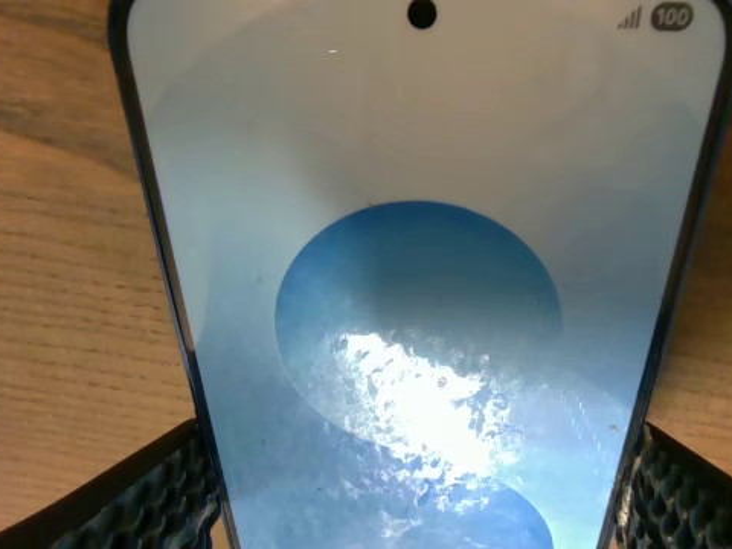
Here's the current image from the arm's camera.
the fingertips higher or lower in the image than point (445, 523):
Higher.
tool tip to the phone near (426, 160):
2.2 inches.
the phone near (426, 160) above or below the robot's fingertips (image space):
Above.
